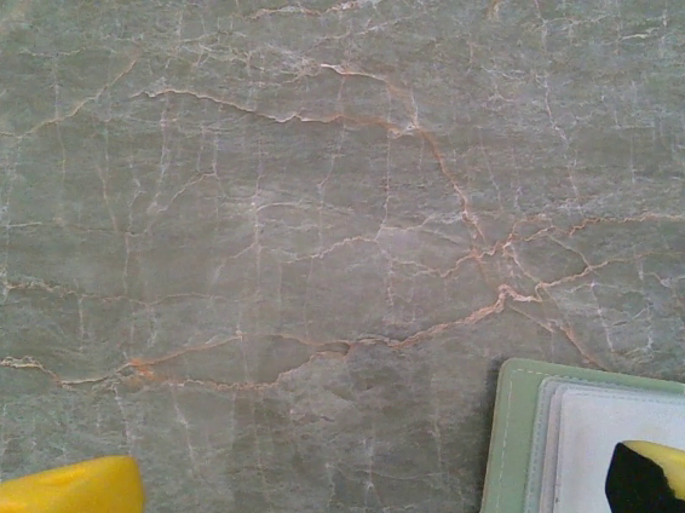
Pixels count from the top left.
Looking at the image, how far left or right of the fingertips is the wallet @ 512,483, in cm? right 4.3 centimeters
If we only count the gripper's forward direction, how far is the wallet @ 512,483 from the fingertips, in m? 0.036 meters
